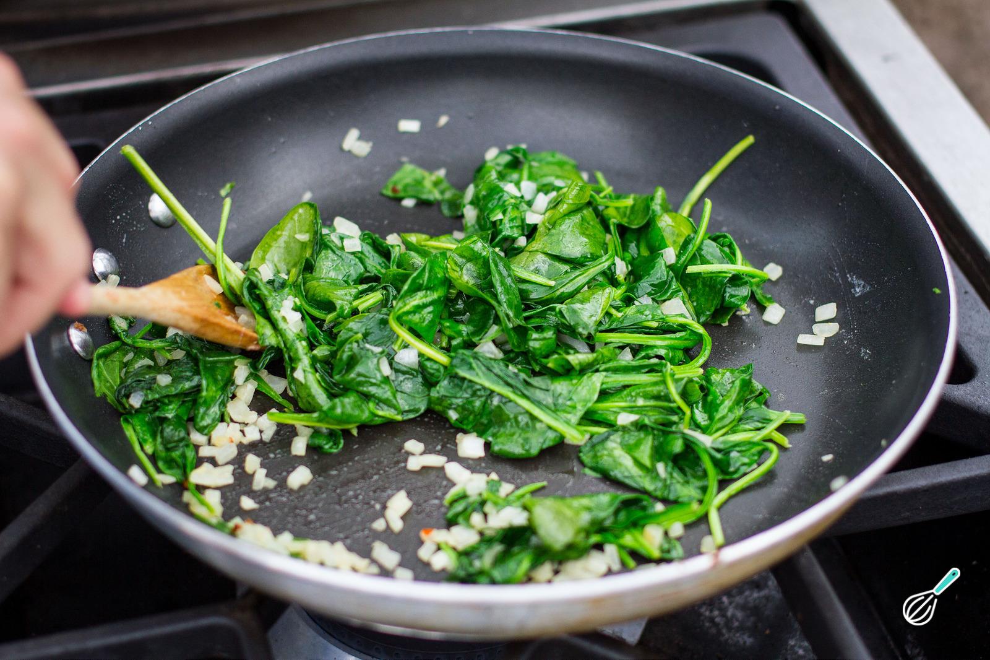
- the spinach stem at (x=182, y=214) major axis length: 6.2 cm
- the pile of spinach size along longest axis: 22.7 cm
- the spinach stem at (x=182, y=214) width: 0.4 cm
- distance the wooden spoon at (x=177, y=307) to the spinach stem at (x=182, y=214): 4.6 cm
